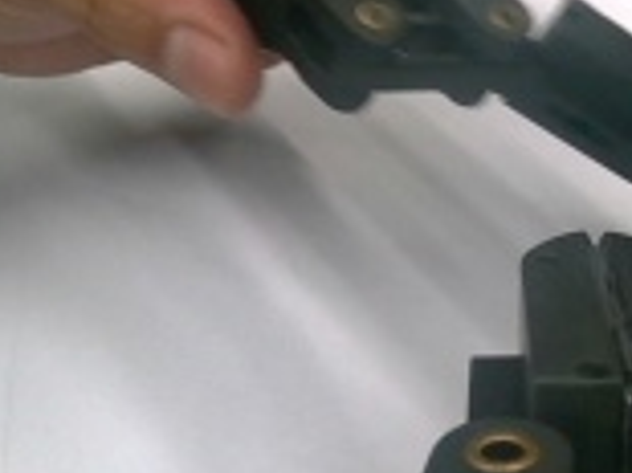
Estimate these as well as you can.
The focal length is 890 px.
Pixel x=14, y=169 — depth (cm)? 26.4 centimeters
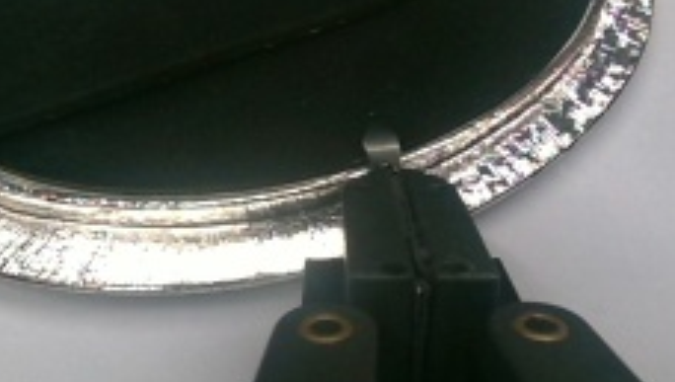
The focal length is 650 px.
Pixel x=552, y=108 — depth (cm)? 11.0 centimeters
